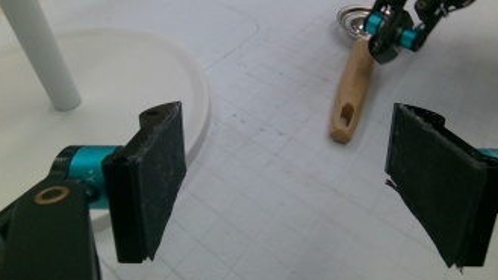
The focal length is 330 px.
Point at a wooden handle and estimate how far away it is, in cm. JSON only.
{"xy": [357, 73], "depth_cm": 27.0}
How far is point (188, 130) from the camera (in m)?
0.227
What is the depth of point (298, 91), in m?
0.280
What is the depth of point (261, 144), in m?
0.235
